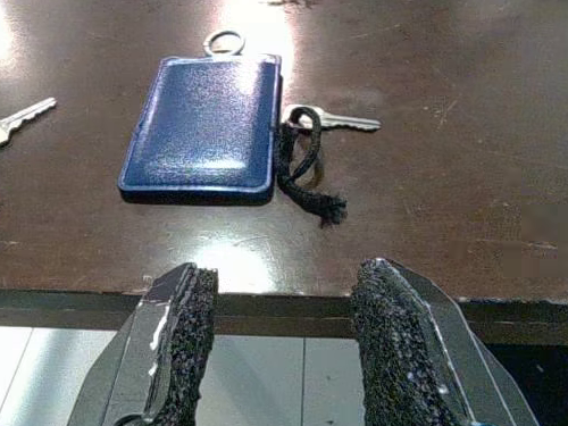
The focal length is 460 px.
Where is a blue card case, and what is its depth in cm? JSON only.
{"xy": [209, 119], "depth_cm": 22.7}
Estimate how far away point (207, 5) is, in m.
0.316
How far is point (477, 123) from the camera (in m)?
0.223
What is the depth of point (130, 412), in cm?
6.6
